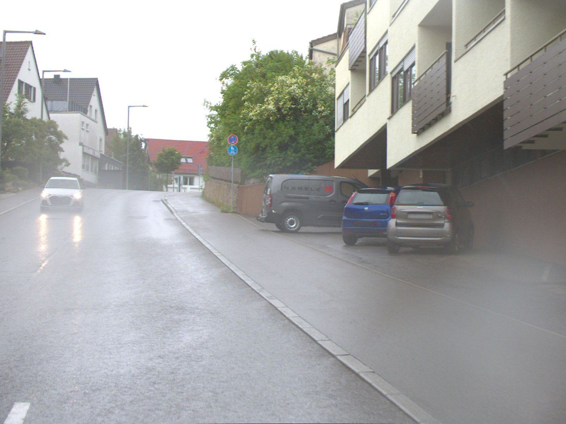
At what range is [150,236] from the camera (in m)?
34.1

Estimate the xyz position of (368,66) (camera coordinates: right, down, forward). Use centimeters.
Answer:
(293, -495, 4134)

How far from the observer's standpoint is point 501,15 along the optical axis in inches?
980

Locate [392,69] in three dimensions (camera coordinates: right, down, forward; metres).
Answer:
(3.22, -4.19, 35.81)

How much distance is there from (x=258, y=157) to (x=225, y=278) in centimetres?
3297

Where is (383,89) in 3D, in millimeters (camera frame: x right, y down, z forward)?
(3148, -3796, 37773)

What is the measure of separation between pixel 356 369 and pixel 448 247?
53.8 ft

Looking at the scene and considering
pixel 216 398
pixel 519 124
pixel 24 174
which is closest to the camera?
pixel 216 398

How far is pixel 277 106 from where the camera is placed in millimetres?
50786

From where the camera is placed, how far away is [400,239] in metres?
26.9

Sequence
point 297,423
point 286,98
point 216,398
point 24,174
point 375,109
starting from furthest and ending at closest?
point 24,174, point 286,98, point 375,109, point 216,398, point 297,423

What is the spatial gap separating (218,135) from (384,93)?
30.4 metres

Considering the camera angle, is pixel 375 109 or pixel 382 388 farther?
pixel 375 109

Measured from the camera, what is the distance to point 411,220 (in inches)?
1063

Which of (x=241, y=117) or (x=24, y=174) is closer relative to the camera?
(x=241, y=117)

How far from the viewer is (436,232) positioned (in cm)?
2667

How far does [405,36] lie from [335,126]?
18.1 meters

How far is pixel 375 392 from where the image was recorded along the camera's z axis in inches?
371

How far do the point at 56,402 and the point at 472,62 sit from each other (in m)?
16.7

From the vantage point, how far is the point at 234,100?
5600 centimetres

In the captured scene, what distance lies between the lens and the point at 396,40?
3462cm

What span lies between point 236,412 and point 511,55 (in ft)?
45.3

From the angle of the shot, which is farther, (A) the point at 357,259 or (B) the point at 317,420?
(A) the point at 357,259
